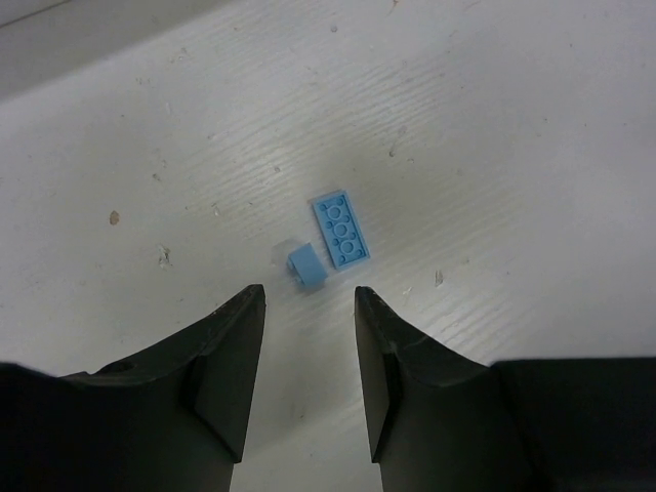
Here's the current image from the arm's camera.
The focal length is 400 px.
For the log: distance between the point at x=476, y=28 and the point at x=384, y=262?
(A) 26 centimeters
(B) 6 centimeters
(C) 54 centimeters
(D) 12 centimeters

(D)

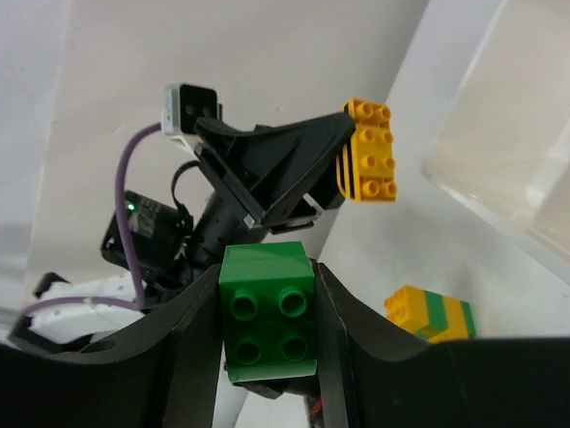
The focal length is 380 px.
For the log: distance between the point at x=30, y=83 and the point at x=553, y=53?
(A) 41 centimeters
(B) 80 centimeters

(B)

